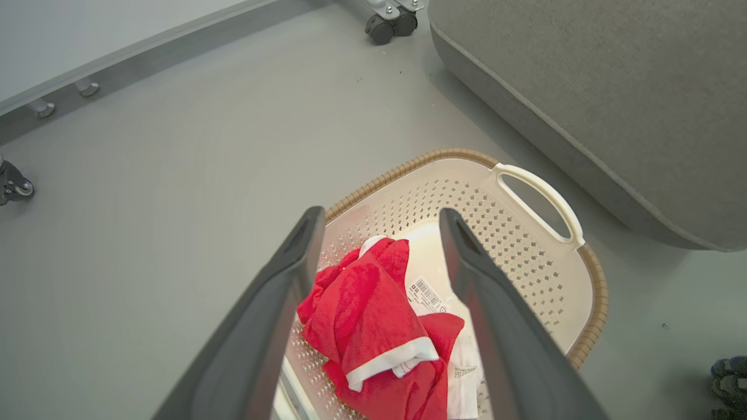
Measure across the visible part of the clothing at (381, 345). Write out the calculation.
Real size ~ 13.5 cm
Endpoints: (330, 379), (431, 314)
Apparent size = sqrt((431 - 330)**2 + (379 - 314)**2) = 120 px
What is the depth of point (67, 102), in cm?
52.8
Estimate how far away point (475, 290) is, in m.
0.078
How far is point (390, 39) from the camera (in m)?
0.633
